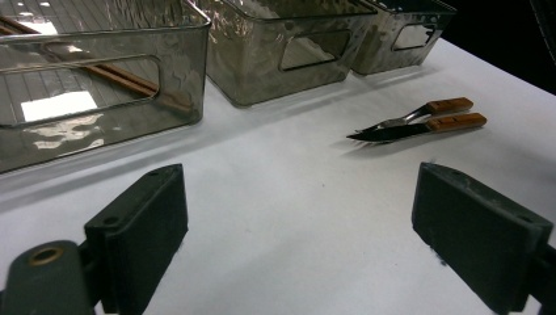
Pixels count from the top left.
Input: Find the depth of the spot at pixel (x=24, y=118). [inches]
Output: 7.3 inches.
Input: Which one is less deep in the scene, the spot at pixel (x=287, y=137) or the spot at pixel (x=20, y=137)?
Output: The spot at pixel (x=20, y=137).
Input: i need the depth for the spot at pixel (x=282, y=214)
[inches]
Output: 7.1 inches.
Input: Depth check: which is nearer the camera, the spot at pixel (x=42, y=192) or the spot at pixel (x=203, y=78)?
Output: The spot at pixel (x=42, y=192).
